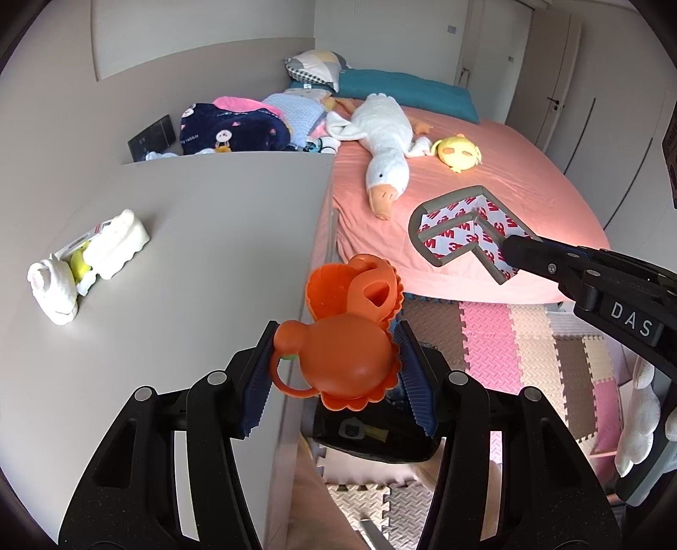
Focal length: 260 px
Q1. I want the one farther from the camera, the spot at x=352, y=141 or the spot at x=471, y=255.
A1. The spot at x=352, y=141.

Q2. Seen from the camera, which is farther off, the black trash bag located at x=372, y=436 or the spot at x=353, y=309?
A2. The black trash bag located at x=372, y=436.

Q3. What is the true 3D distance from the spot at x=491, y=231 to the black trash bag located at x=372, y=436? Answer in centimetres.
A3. 81.0 cm.

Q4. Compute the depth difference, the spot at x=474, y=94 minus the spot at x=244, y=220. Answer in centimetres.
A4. 272.0 cm.

